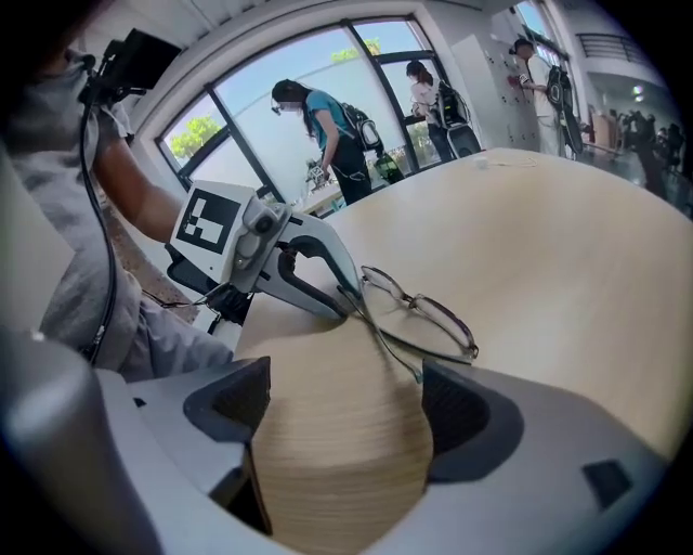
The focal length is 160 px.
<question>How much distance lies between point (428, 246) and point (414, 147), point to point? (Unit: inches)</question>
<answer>That's roughly 89.1 in.</answer>
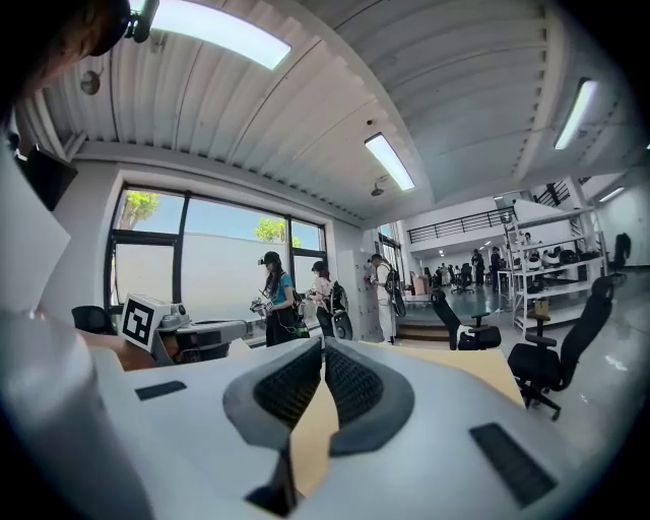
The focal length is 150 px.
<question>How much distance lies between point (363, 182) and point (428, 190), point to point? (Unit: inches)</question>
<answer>That's roughly 45.3 in.</answer>
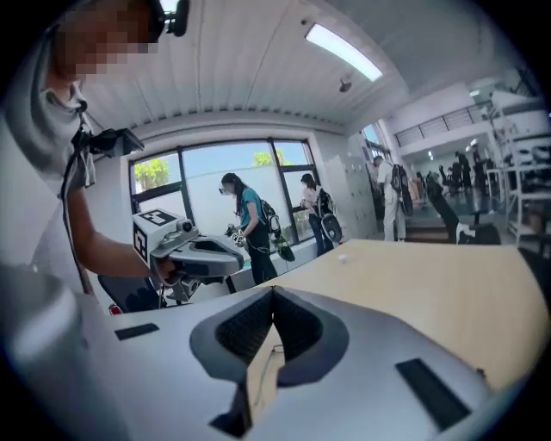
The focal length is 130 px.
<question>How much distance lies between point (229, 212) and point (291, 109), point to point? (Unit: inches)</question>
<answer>That's roughly 85.3 in.</answer>
